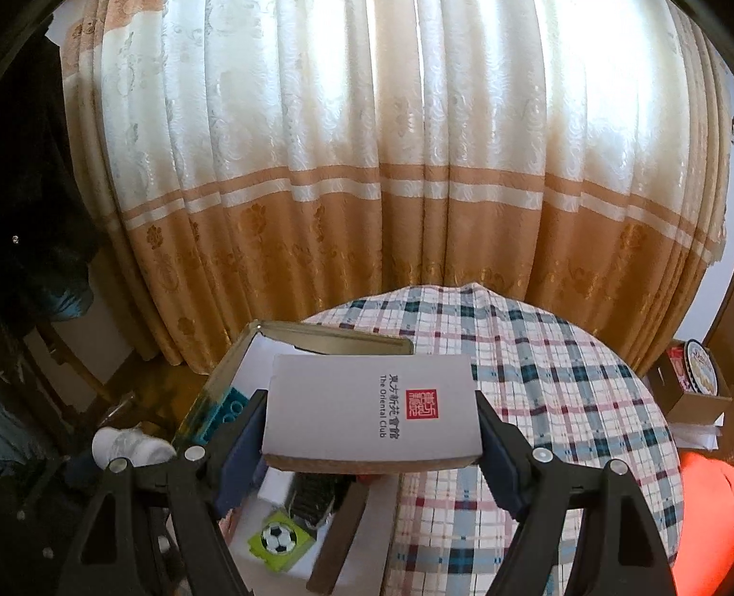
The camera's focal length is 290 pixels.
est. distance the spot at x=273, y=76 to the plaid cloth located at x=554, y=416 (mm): 770
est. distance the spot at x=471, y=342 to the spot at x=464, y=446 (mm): 295
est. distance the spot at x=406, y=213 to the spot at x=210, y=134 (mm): 480
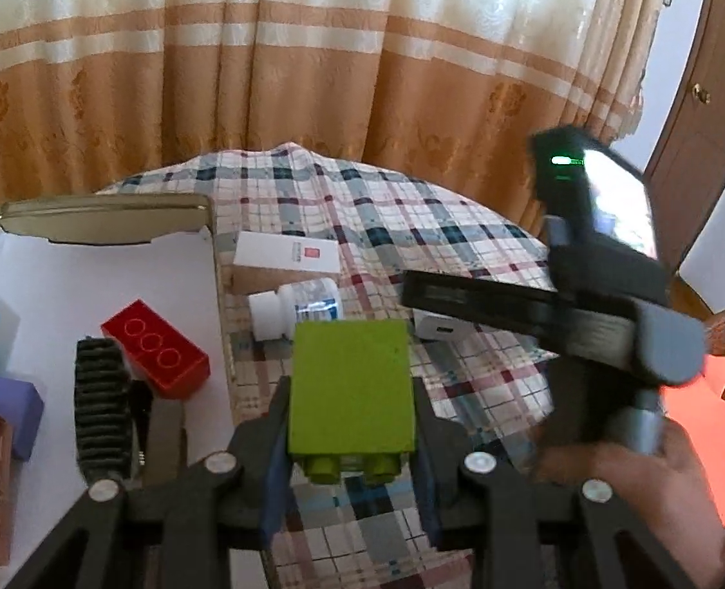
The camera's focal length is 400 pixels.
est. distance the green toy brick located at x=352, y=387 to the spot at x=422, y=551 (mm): 131
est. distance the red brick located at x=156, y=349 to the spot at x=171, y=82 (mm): 472
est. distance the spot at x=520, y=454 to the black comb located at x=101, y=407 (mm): 231
